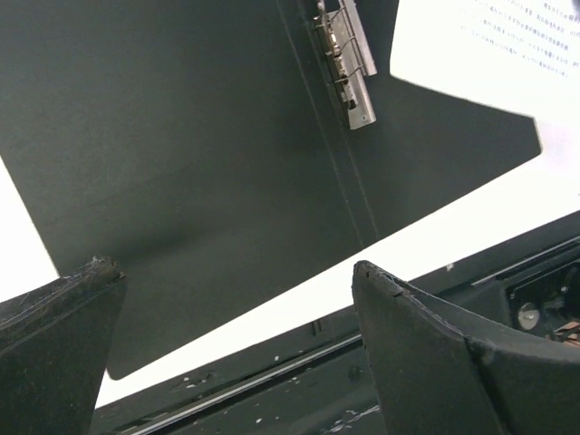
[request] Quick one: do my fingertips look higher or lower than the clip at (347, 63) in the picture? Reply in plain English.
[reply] The fingertips are lower in the picture.
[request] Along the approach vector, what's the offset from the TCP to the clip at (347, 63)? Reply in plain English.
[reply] About 237mm, forward only.
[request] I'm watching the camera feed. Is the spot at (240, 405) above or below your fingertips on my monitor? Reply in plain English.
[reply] In the 2D image, the spot at (240, 405) is below the fingertips.
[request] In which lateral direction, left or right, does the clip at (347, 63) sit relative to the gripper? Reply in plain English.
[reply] Hmm, right.
